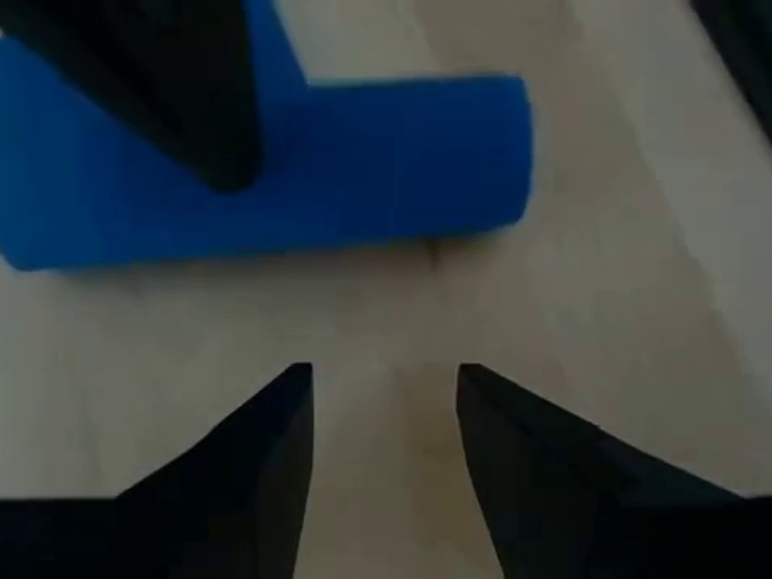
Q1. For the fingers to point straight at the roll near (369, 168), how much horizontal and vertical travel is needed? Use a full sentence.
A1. Depth aside, aligning with the roll near (369, 168) needs a move of 0.3 cm left and 4.1 cm up.

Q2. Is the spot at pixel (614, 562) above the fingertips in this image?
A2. No.

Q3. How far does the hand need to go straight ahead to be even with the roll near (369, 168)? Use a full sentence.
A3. For the fingertips to be even with the roll near (369, 168), the arm must advance 3.6 cm.

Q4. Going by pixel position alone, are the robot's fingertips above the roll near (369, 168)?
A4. No.

